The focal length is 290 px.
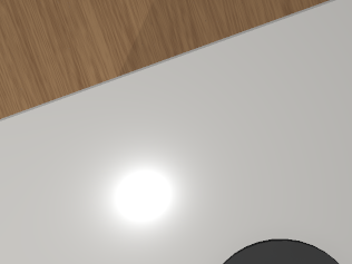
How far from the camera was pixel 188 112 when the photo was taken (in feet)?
0.615

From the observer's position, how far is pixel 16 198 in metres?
0.213

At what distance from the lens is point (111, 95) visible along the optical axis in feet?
0.656

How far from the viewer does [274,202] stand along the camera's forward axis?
0.172m

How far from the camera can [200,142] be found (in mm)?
185

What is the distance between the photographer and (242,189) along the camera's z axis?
0.177 meters

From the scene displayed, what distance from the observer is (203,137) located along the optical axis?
0.185m

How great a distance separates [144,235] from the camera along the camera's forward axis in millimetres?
191

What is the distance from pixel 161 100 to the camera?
0.192m
